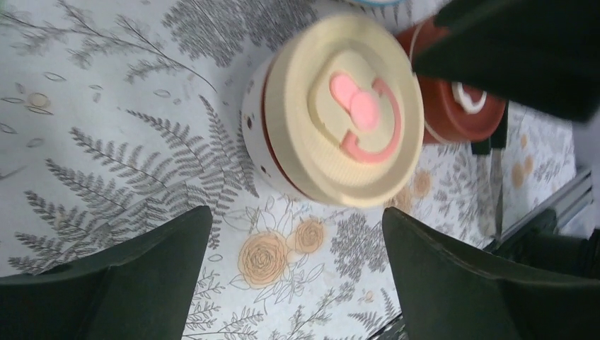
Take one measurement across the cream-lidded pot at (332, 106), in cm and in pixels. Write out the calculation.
True size ≈ 12.3 cm
Edge pixels: (245, 95), (423, 121)
Size in the image = √((423 − 245)² + (121 − 95)²) = 180 px
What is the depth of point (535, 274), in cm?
7.0
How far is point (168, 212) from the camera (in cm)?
18.5
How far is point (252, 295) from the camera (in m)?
0.215
